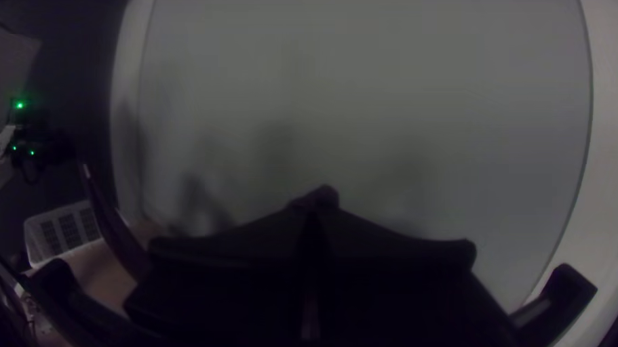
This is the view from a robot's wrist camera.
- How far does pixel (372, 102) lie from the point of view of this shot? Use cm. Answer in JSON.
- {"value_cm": 54.0}
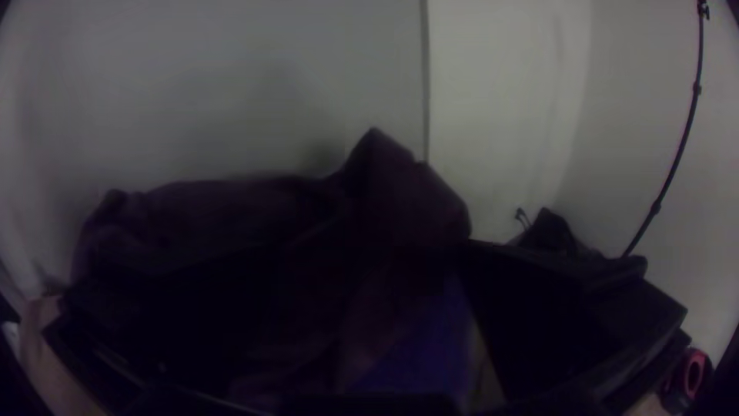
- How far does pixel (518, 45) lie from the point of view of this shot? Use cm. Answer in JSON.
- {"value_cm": 61.8}
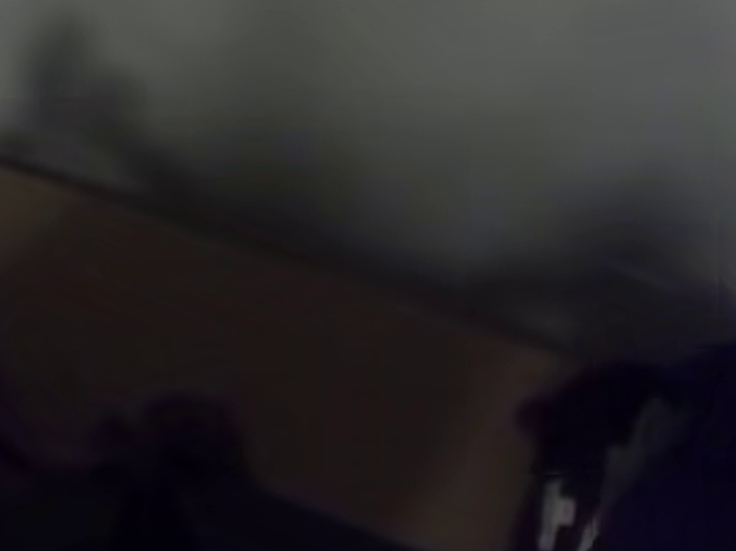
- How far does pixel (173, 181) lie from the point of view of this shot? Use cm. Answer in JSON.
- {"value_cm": 85.0}
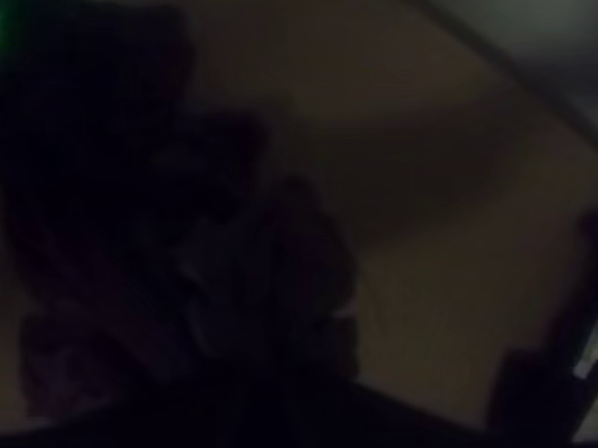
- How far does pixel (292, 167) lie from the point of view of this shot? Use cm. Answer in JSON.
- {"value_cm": 44.4}
